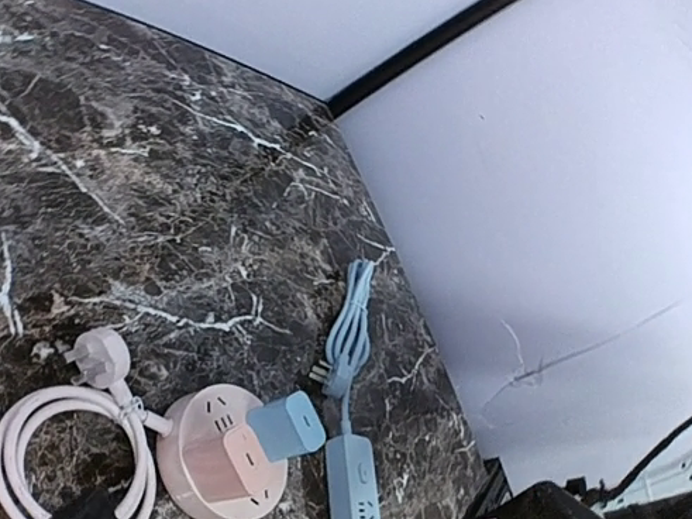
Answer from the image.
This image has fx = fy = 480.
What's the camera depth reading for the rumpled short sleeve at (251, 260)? can't see any rumpled short sleeve
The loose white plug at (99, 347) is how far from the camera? 0.258 m
